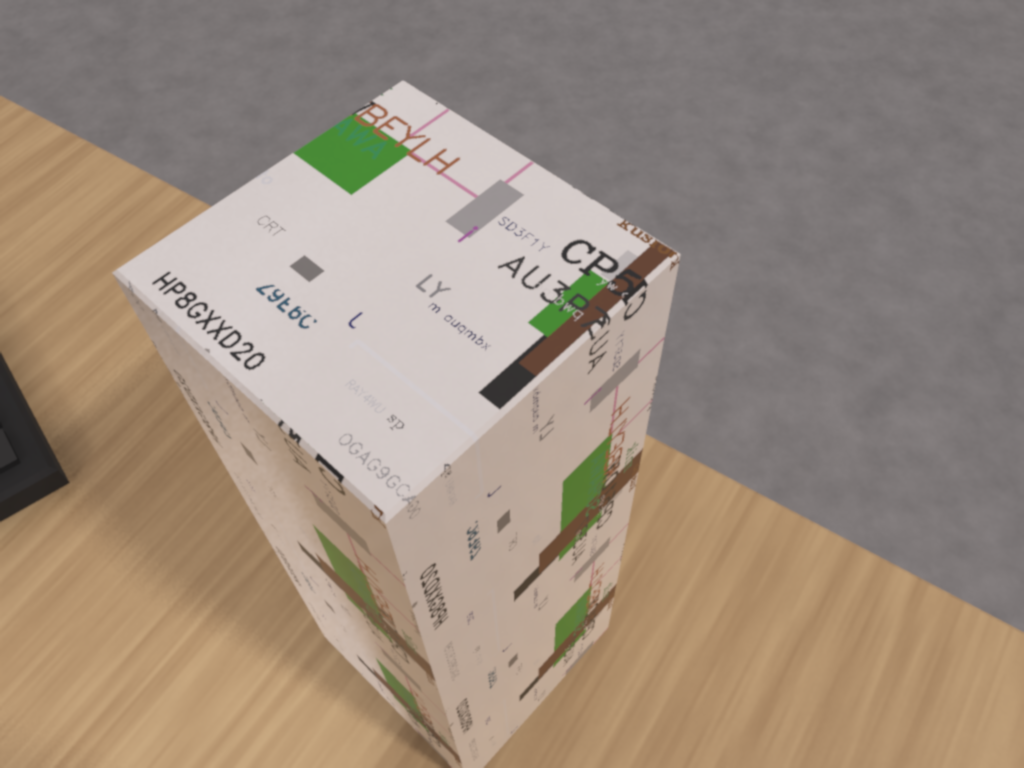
Query: Is the separation between the spot at pixel x=373, y=638 and the camera under 310 mm?
Result: Yes
Query: Is distance camera to the box near x=424, y=400 smaller than 300 mm?
Result: Yes
Query: Pick the farther one: the spot at pixel x=941, y=134 or the spot at pixel x=513, y=377.
Result: The spot at pixel x=941, y=134
Query: Distance from camera to the spot at pixel x=65, y=56: does it exceed 1000 mm?
Result: Yes
Query: The spot at pixel x=659, y=425 is how far from the camera? Answer in millimeters.
Result: 1377 mm
Query: Does the gap between the lens and the spot at pixel x=301, y=310 exceed 300 mm?
Result: No
